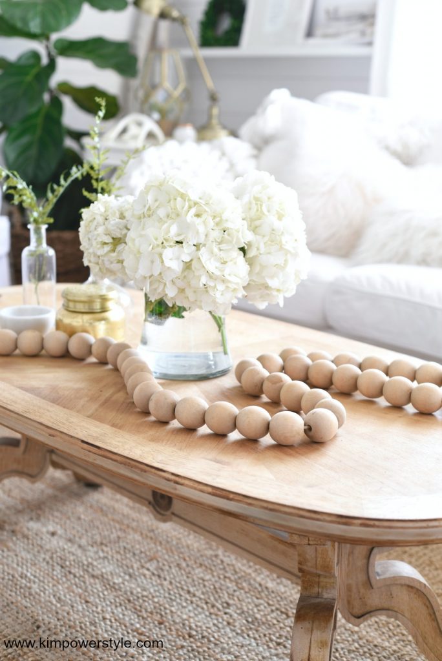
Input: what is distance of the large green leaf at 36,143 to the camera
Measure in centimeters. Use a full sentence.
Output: The depth at the large green leaf at 36,143 is 310 cm.
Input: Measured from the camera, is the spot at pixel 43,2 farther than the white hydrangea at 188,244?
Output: yep
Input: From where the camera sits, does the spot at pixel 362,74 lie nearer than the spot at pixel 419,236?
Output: nope
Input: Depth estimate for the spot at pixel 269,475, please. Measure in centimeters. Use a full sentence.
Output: The depth at the spot at pixel 269,475 is 143 cm.
